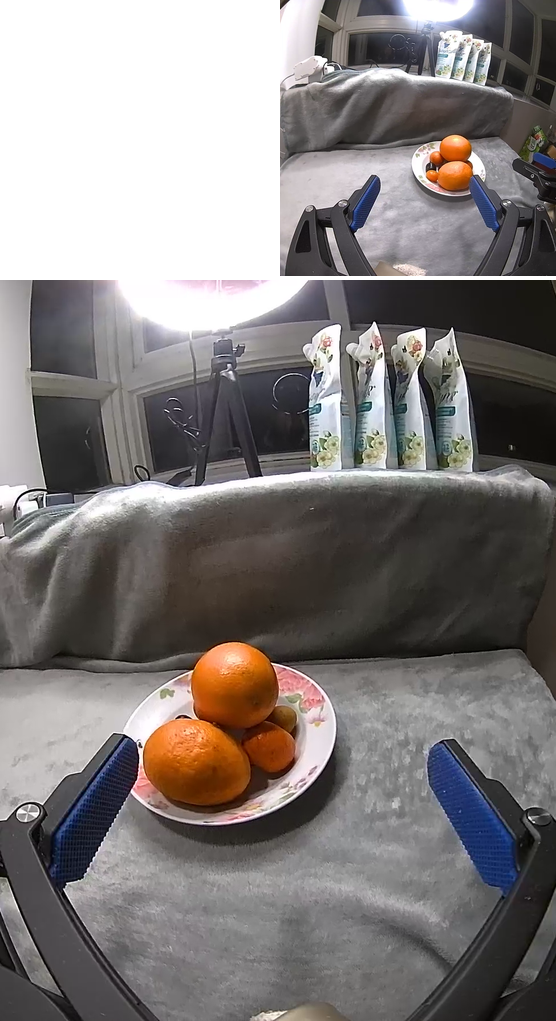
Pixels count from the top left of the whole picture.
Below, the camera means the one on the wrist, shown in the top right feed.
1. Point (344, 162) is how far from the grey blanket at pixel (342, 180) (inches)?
2.5 inches
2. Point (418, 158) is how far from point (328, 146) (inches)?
10.4 inches
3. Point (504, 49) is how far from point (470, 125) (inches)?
52.8 inches
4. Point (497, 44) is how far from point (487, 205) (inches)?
62.7 inches
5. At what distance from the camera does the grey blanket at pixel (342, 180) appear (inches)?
9.9 inches
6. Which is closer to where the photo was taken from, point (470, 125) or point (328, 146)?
Point (328, 146)
